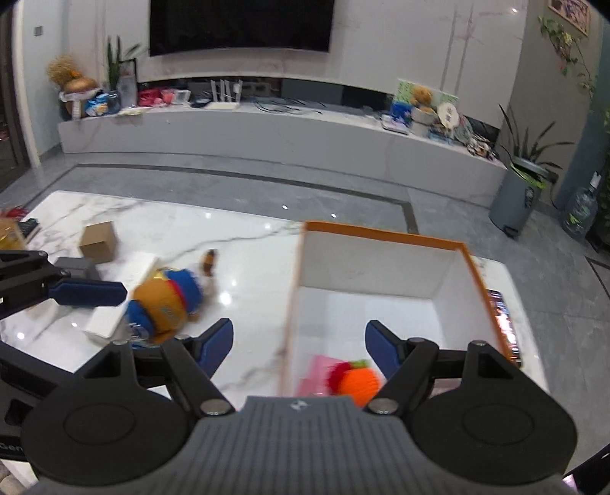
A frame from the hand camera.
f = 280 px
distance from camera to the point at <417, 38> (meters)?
1.164 meters
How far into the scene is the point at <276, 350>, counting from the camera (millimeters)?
325 millimeters
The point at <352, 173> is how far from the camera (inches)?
62.1 inches
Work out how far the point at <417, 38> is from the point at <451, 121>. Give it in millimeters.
539 millimeters
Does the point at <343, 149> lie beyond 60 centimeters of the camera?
yes
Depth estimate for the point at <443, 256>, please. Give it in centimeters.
34.2 centimeters
